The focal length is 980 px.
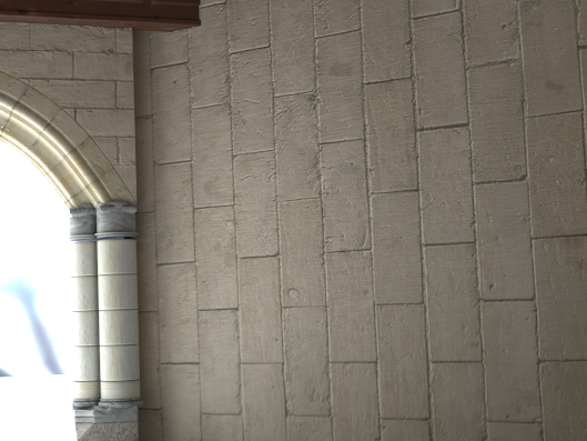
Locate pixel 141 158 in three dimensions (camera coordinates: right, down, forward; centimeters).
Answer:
(-105, -43, 676)

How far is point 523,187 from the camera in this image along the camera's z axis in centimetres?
561

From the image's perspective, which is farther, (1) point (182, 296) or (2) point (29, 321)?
(2) point (29, 321)

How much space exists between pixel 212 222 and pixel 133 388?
1.20 metres

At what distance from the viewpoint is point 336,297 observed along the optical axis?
6.05 meters

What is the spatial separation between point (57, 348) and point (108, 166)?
2239 millimetres

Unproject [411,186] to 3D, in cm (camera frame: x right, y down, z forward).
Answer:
(69, -20, 590)

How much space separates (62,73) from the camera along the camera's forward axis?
21.1 ft

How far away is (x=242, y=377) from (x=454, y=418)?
1401 mm

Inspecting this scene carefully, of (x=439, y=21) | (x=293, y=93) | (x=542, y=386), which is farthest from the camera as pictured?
(x=293, y=93)

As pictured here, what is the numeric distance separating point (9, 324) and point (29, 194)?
1092 millimetres

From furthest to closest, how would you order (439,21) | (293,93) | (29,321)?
(29,321)
(293,93)
(439,21)

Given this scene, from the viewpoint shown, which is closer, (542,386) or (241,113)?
(542,386)

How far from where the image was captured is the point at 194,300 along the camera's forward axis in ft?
21.3

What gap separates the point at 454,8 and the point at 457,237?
1.34 meters

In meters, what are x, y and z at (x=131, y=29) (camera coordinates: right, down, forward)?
(-1.09, -1.28, 6.61)

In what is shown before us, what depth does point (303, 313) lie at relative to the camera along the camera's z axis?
20.1 ft

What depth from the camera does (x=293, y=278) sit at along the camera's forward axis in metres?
6.18

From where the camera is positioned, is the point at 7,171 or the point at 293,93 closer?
the point at 293,93

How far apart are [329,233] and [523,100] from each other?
54.3 inches

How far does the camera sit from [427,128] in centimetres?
588

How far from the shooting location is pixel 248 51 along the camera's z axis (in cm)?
646

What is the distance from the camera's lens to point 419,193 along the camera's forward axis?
19.3 ft
